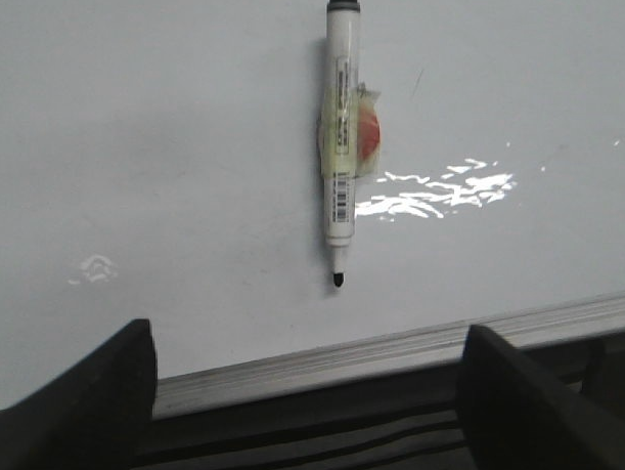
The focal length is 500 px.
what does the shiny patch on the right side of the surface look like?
it's a cluster of bright, wavy white streaks, like glare from a light.
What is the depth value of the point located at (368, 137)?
24.1 cm.
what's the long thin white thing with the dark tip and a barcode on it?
a marker pen
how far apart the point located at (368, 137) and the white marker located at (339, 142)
1.8 cm.
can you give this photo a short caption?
an uncapped black-tipped marker taped to a glossy white board, seen from a gripper.
